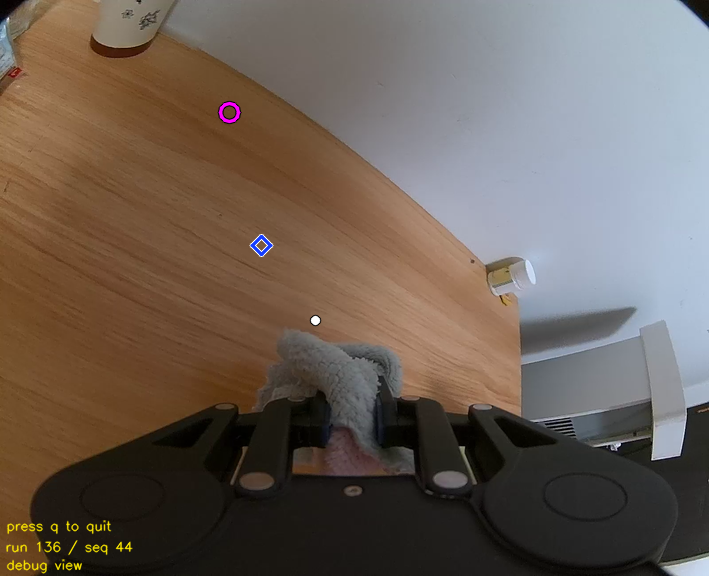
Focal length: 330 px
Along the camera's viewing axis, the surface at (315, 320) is 0.246 m out.
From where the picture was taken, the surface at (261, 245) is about 0.230 m away.
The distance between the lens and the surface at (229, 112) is 0.235 m.
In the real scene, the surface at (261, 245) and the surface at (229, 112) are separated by 0.128 m, point to point.
